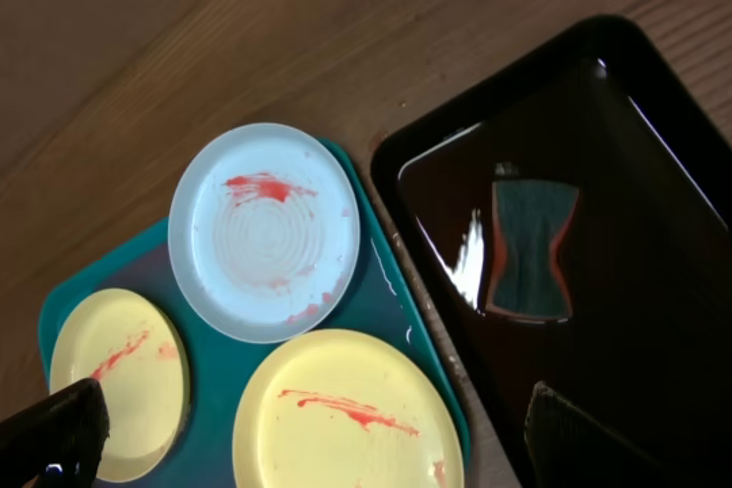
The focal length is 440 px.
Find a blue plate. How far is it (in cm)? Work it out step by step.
Pixel: (269, 232)
Endpoints: (264, 124), (264, 343)
Size in pixels = 343 - 124 = 219 px
True size: about 18.8 cm
Distance = focal length * true size / size in pixels = 440 * 18.8 / 219 = 37.8 cm
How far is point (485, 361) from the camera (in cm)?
31.4
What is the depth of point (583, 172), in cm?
30.2
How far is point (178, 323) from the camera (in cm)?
43.3
